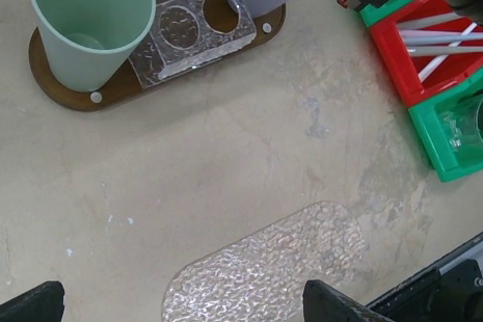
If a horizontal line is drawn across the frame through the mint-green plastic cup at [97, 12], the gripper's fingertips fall below it.
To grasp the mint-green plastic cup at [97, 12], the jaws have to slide left.
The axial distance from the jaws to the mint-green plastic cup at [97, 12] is 0.302 m.
